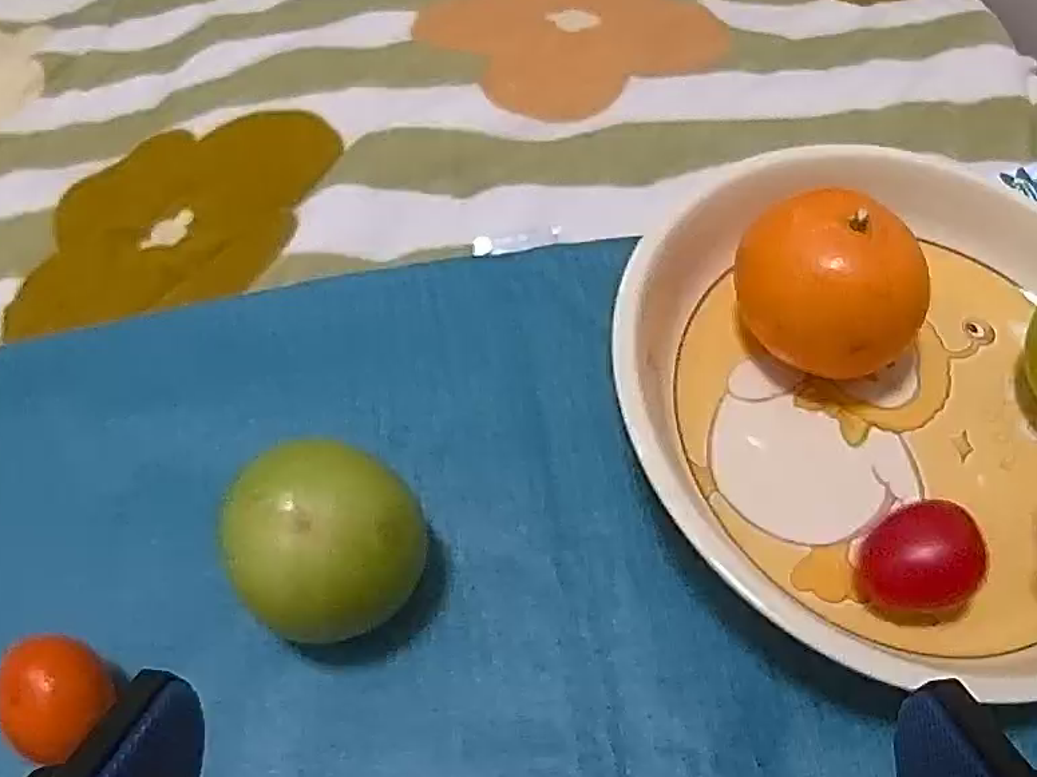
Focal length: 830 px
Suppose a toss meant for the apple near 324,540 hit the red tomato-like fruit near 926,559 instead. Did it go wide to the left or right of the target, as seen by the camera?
right

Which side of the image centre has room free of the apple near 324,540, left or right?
right

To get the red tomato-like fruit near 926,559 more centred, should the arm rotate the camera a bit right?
yes

